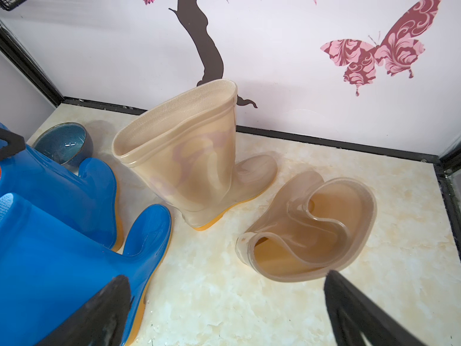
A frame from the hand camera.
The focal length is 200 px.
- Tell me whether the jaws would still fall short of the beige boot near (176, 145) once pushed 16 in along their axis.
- no
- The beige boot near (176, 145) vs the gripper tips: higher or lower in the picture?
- The beige boot near (176, 145) is higher in the picture.
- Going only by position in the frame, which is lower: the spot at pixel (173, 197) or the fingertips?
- In the frame, the fingertips appear lower than the spot at pixel (173, 197).
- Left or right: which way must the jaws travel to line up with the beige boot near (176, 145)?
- Left, I think.
